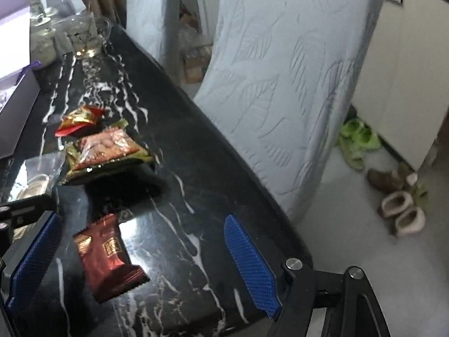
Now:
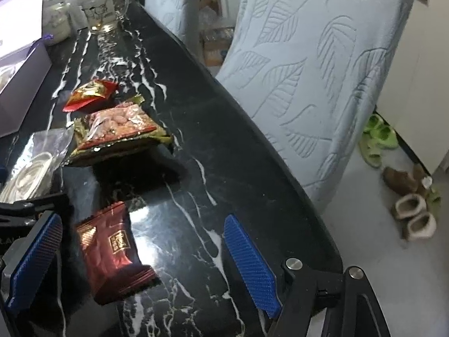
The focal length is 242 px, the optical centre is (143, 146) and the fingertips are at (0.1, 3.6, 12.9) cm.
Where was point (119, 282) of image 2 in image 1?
[115, 281]
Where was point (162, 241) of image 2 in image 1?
[149, 245]
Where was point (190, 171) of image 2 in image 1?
[171, 185]
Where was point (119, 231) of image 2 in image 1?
[112, 238]
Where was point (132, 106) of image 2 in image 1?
[117, 131]
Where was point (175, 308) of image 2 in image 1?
[164, 301]
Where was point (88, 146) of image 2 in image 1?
[81, 167]
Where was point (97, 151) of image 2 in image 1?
[89, 172]
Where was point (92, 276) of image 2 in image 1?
[90, 278]
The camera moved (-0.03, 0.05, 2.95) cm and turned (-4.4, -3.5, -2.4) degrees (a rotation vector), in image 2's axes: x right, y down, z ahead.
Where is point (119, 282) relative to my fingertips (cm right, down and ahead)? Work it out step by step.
Match in image 1: (115, 281)
Lens distortion: significant, but it mostly cancels in the depth
With the camera's turn undone = (115, 281) rotated by (4.4, 3.5, 2.4) degrees = (126, 256)
Parallax in y = 256 − 282 = -26 px
Pixels from centre = 256 − 146 = 110 px
Depth = (focal length × move down − pixels from centre × move ahead) ÷ parallax = (242 × 0.05 − 110 × 2.95) ÷ (-26) = (12.1 − 324.5) ÷ (-26) = -312.4 ÷ (-26) = 12.0 cm
Right of the camera ≈ -1.3 cm
Down from the camera ≈ 7.7 cm
From the fingertips = (right, down, depth) − fingertips = (-1.3, 7.7, 12.0) − (0.1, 3.6, 12.9) = (-1.4, 4.1, -0.9) cm
Between the fingers? no
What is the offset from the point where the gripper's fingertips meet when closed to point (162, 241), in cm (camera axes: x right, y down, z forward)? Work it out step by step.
Match in image 1: (149, 245)
Lens distortion: too large to triangulate
Depth by eye ≈ 15.2 cm
Right of the camera ≈ 1.3 cm
Down from the camera ≈ 6.4 cm
From the fingertips = (right, down, depth) − fingertips = (1.3, 6.4, 15.2) − (0.1, 3.6, 12.9) = (1.2, 2.8, 2.3) cm
Between the fingers? no
